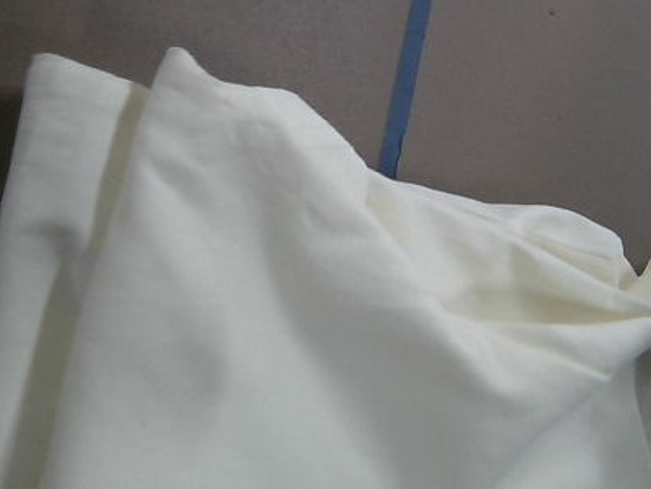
[INFO] depth at point (599, 478) (mm): 312
[INFO] point (502, 153) z-depth (mm): 320
[INFO] range to point (151, 85) (mm): 238
